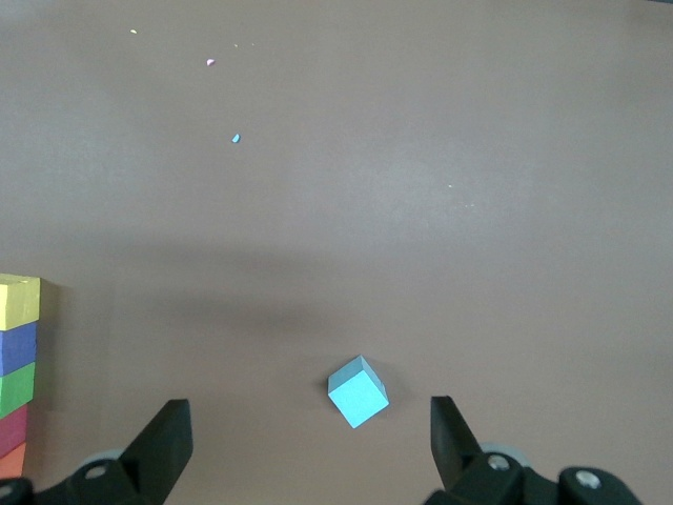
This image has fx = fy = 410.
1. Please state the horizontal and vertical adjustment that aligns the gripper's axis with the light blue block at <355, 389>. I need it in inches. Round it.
The gripper should go 1 inch to the right and 6 inches down.
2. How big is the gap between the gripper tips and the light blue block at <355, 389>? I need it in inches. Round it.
Distance is 15 inches.
